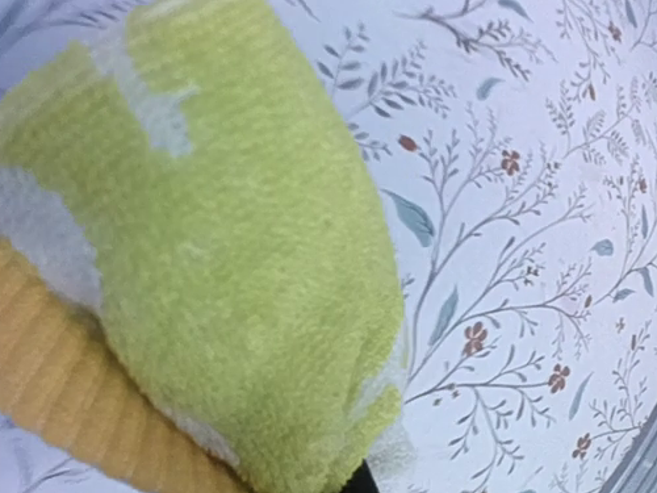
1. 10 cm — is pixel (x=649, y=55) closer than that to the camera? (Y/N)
N.
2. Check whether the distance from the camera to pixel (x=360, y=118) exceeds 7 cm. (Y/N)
Y.
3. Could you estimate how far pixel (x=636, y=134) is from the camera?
26.5 cm.
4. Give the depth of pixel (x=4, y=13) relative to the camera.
12.3 cm.
